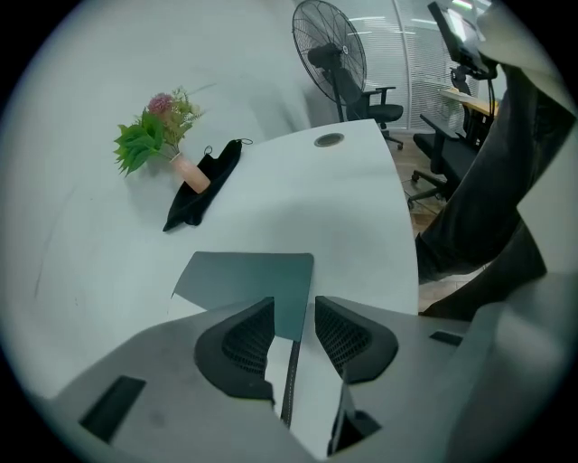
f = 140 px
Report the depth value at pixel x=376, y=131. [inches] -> about 9 inches
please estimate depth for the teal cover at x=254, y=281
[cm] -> about 15 centimetres
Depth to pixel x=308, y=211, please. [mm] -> about 173 millimetres
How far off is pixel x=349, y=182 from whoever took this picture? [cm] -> about 17 centimetres
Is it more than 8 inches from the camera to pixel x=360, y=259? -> no
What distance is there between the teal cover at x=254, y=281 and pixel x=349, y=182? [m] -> about 0.18 metres
